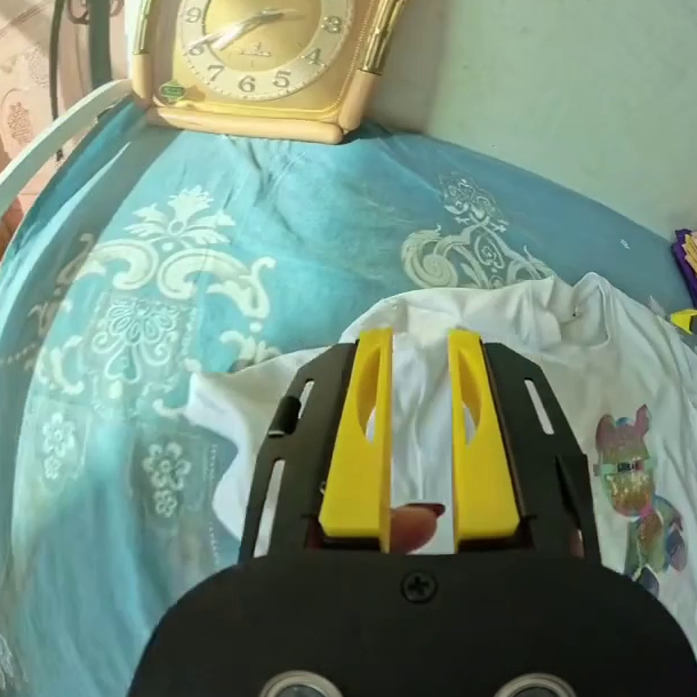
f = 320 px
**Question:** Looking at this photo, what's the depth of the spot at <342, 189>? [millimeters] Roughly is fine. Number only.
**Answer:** 396

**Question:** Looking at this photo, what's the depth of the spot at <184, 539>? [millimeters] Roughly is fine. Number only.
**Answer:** 202

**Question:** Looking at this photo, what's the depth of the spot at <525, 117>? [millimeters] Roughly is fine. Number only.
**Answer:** 446

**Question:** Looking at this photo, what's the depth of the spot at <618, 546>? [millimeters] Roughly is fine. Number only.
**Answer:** 216

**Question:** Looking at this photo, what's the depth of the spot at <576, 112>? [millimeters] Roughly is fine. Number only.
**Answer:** 404

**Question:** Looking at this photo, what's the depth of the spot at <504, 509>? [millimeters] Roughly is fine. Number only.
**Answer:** 59

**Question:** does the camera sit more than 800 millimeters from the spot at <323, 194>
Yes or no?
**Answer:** no

